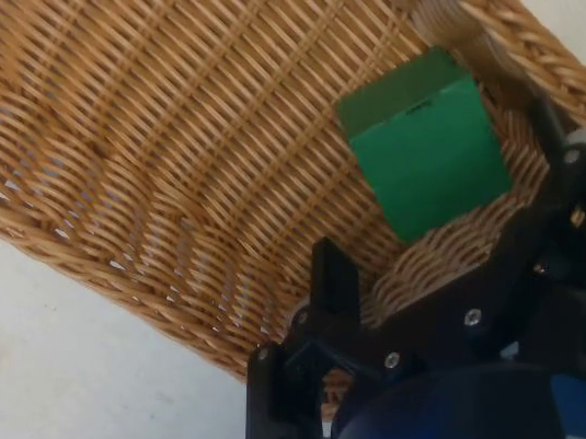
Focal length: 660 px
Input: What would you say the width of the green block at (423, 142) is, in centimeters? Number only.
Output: 4.8
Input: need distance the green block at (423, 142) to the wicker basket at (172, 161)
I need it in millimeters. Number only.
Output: 119
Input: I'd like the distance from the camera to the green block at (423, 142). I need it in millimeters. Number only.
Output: 242
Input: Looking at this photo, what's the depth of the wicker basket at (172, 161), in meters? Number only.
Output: 0.298
